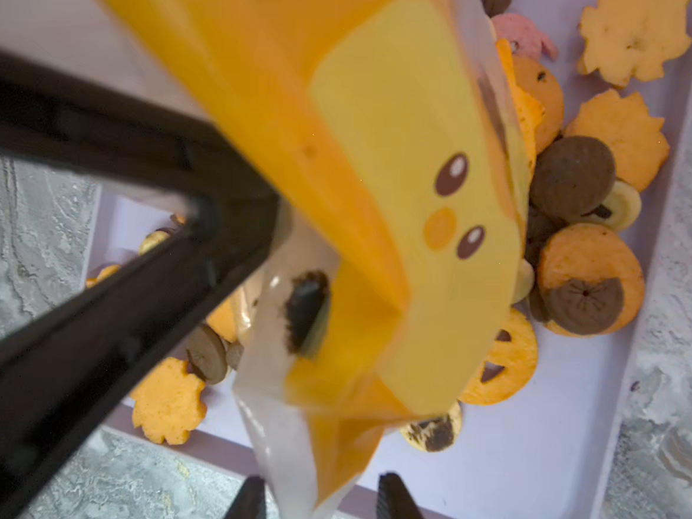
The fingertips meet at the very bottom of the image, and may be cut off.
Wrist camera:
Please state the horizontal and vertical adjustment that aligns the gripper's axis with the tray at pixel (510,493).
Right 9.0 cm, down 8.2 cm.
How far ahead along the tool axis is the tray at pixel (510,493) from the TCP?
6.1 cm.
